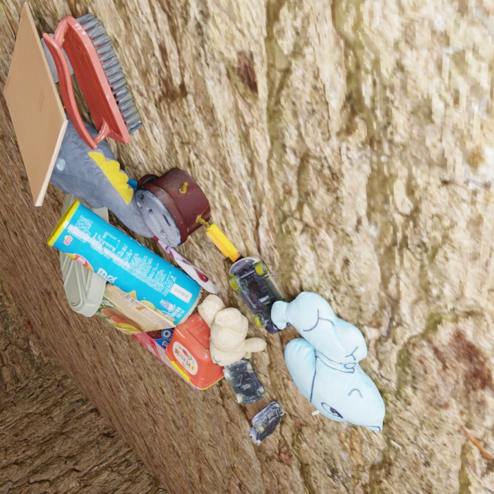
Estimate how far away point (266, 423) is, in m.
0.924
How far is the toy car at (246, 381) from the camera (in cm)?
91.3
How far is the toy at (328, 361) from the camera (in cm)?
64.8
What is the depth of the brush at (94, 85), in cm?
68.7
